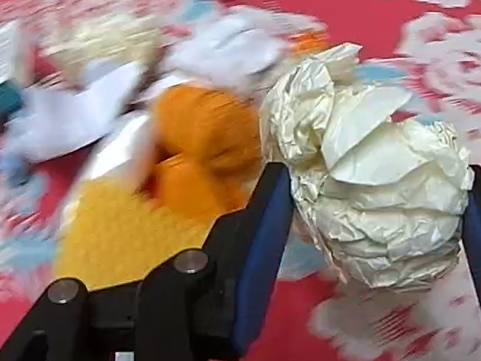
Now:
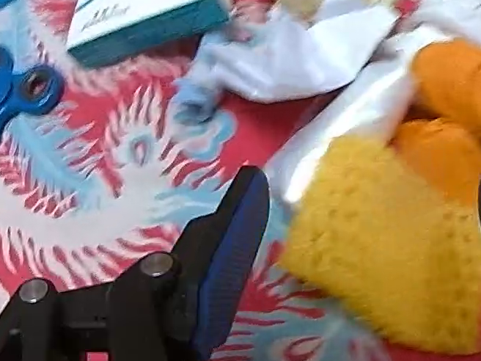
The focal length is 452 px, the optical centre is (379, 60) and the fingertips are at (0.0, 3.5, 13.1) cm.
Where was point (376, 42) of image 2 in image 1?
[124, 95]
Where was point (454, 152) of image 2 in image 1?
[186, 182]
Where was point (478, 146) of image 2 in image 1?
[207, 174]
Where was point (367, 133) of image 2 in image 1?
[118, 176]
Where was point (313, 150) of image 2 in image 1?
[78, 196]
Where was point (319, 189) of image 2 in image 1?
[69, 225]
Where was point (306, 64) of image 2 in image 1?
[67, 126]
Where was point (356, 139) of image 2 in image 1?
[105, 182]
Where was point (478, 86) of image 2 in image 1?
[193, 122]
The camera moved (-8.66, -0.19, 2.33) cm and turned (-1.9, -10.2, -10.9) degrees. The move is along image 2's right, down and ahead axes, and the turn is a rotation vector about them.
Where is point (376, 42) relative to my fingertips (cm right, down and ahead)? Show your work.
In image 1: (124, 95)
Lens distortion: too large to triangulate
Estimated depth ≈ 18.9 cm
Right of the camera = (x - centre x) * depth / focal length = (376 - 379) * 18.9 / 452 = -0.1 cm
Down from the camera = (y - centre y) * depth / focal length = (42 - 60) * 18.9 / 452 = -0.8 cm
From the fingertips = (right, down, depth) - fingertips = (-0.1, -0.8, 18.9) - (0.0, 3.5, 13.1) = (-0.1, -4.3, 5.8) cm
Between the fingers? no
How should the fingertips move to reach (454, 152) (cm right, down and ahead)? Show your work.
In image 1: (186, 182)
Lens distortion: too large to triangulate
Estimated depth ≈ 17.0 cm
Right of the camera = (x - centre x) * depth / focal length = (454 - 379) * 17.0 / 452 = 2.8 cm
Down from the camera = (y - centre y) * depth / focal length = (152 - 60) * 17.0 / 452 = 3.5 cm
From the fingertips = (right, down, depth) - fingertips = (2.8, 3.5, 17.0) - (0.0, 3.5, 13.1) = (2.8, 0.0, 3.9) cm
Between the fingers? no
